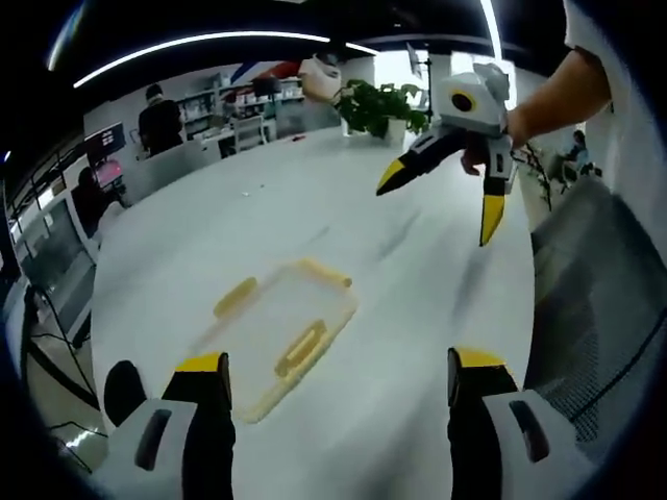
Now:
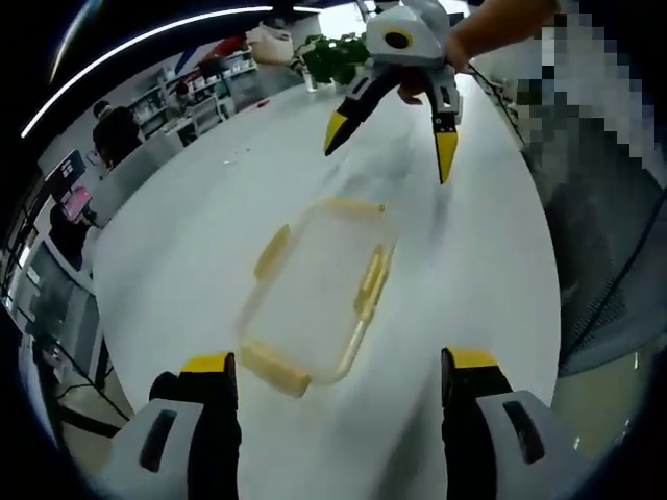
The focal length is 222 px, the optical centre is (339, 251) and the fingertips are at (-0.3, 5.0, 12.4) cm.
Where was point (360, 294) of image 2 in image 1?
[283, 361]
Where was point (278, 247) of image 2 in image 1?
[239, 297]
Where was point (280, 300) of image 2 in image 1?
[229, 342]
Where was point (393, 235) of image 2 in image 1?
[349, 312]
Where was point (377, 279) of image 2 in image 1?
[311, 351]
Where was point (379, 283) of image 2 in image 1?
[314, 354]
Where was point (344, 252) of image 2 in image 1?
[297, 316]
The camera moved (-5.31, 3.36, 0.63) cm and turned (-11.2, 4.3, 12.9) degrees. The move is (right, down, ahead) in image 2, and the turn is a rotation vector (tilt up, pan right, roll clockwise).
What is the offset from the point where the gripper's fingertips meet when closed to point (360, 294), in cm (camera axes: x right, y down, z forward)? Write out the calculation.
Match in image 1: (283, 361)
Lens distortion: significant, but it mostly cancels in the depth
With the camera's turn undone = (283, 361) rotated by (11.2, -4.3, -12.9) degrees = (290, 323)
Parallax in x = 290 − 360 = -70 px
Pixels from centre = 290 − 339 = -49 px
Depth = (focal length × move right − pixels from centre × move ahead) / parallax = (222 × (-5.31) − (-49) × 0.63) / (-70) = (-1178.82 − (-30.87)) / (-70) = -1147.95 / (-70) = 16.4 cm
Right of the camera = (x − centre x) × depth / focal length = (360 − 339) × 16.4 / 222 = 1.6 cm
Down from the camera = (y − centre y) × depth / focal length = (294 − 251) × 16.4 / 222 = 3.2 cm
Offset = (right, down, depth) − fingertips = (1.6, 3.2, 16.4) − (-0.3, 5.0, 12.4) = (1.9, -1.8, 4.0) cm
Would the fingertips close on that exact spot? no
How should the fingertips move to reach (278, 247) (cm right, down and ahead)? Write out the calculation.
Match in image 1: (239, 297)
Lens distortion: too large to triangulate
Depth ≈ 21.2 cm
Right of the camera = (x − centre x) × depth / focal length = (278 − 339) × 21.2 / 222 = -5.8 cm
Down from the camera = (y − centre y) × depth / focal length = (247 − 251) × 21.2 / 222 = -0.4 cm
Offset = (right, down, depth) − fingertips = (-5.8, -0.4, 21.2) − (-0.3, 5.0, 12.4) = (-5.5, -5.4, 8.8) cm
Would the fingertips close on that exact spot? no
